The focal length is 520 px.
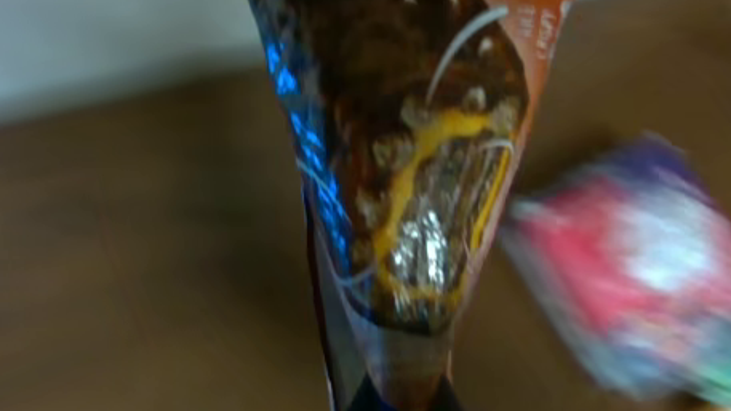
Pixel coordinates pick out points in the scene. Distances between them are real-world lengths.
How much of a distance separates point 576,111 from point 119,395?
360 mm

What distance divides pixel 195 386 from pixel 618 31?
43.1 centimetres

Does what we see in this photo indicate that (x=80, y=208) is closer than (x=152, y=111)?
Yes

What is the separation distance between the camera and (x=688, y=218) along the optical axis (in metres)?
0.301

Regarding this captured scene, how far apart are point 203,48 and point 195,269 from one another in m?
0.126

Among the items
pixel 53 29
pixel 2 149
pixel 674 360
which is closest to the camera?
pixel 53 29

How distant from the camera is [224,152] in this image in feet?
1.059

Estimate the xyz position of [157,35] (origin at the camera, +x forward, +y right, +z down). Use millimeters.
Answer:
(282, -108, -89)

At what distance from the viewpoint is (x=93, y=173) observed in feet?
0.992

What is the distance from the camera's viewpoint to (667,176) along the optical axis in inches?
12.26

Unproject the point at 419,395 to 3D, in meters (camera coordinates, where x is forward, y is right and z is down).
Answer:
(0.078, 0.008, 0.029)

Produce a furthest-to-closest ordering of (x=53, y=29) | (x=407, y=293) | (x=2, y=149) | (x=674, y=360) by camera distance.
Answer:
(x=2, y=149), (x=674, y=360), (x=53, y=29), (x=407, y=293)

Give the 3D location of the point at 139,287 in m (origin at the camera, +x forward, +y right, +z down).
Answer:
(0.284, -0.120, 0.044)

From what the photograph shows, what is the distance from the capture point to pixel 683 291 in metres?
0.285

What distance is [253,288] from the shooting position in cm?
29.5

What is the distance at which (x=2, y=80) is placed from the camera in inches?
10.59

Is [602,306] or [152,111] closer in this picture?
[602,306]

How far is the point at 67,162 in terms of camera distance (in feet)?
0.990

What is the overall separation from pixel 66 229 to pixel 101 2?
0.120m

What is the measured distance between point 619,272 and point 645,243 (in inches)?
0.96

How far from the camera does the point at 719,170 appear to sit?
1.333 ft

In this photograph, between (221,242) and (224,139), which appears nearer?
(221,242)

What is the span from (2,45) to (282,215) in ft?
0.508
